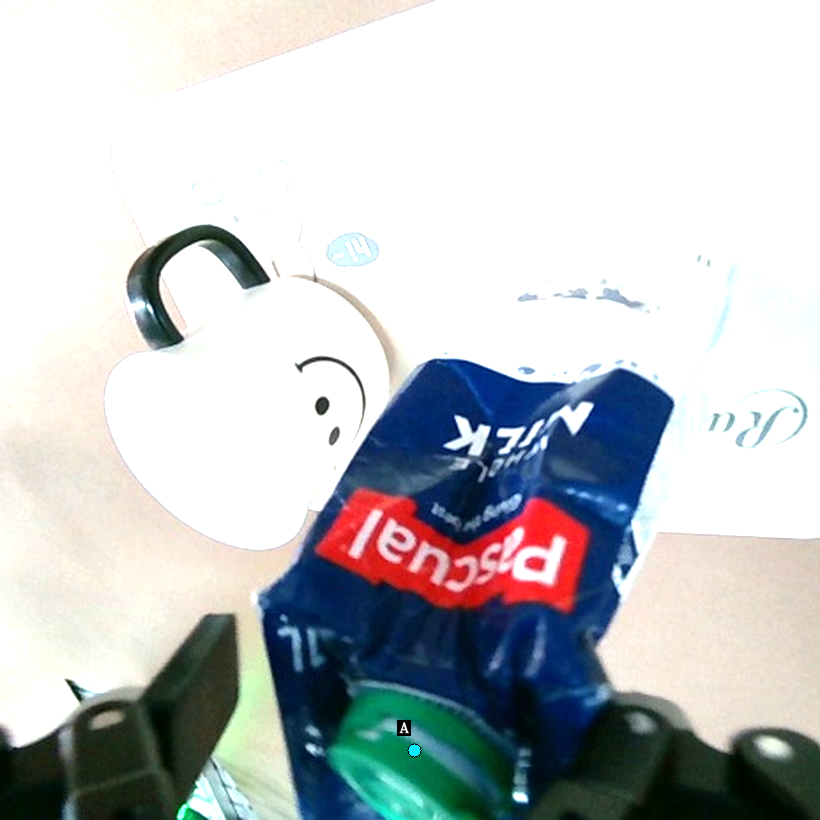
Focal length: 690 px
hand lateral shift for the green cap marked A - Right 0.5 cm.
